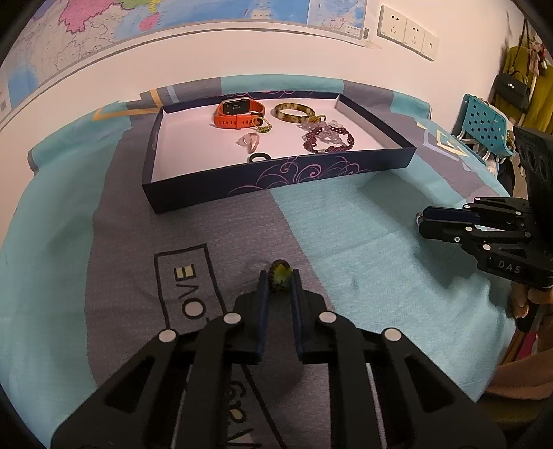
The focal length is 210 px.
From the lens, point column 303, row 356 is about 0.07 m away.
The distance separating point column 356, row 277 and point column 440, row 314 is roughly 0.08 m.
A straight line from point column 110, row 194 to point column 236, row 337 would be 0.19 m long.
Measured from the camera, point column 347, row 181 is 0.20 m away.
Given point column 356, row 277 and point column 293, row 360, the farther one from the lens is point column 356, row 277.
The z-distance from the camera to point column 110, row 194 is 0.16 m.
